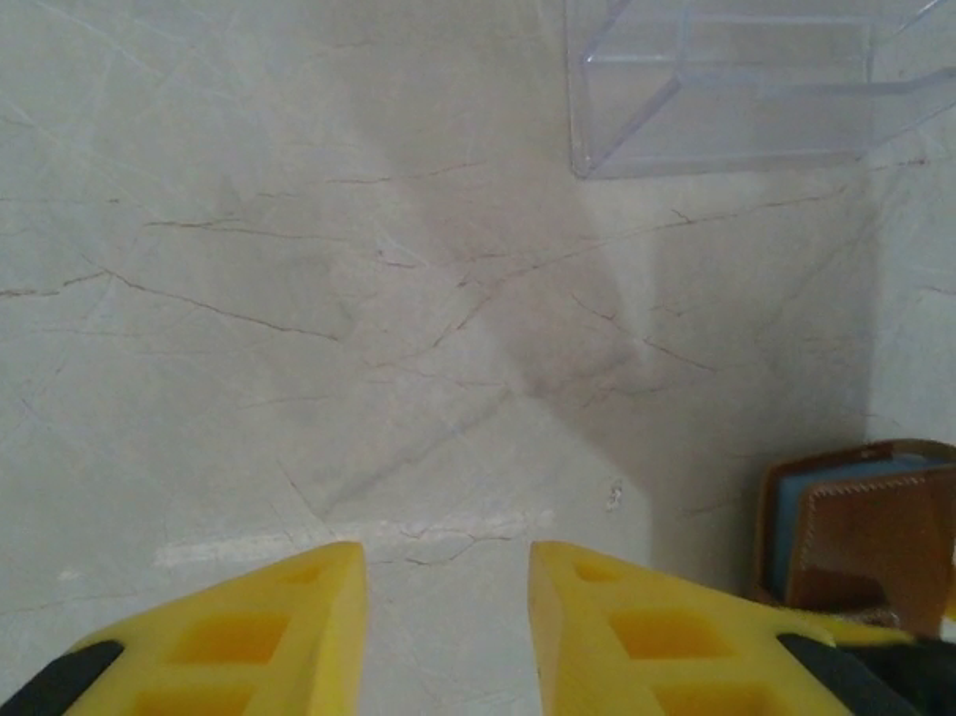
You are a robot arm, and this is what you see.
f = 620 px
depth to the wallet at (855,525): 19.2 cm
side offset the wallet at (855,525): 12.9 cm to the right
